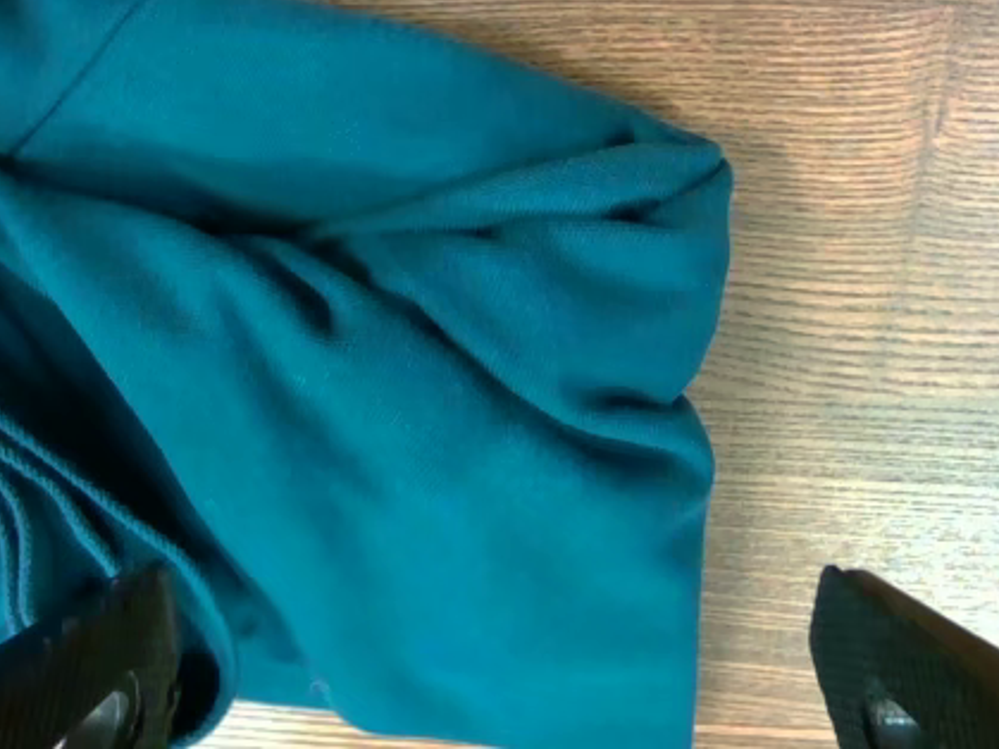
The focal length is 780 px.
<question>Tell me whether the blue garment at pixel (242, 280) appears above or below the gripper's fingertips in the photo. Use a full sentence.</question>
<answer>The blue garment at pixel (242, 280) appears above the gripper's fingertips in the photo.</answer>
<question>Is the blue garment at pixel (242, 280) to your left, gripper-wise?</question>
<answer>Yes.</answer>
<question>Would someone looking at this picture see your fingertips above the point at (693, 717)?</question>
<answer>Yes.</answer>
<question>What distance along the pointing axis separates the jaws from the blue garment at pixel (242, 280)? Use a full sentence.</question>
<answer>The approach depth from the fingertips to the blue garment at pixel (242, 280) is about 9.8 cm.</answer>
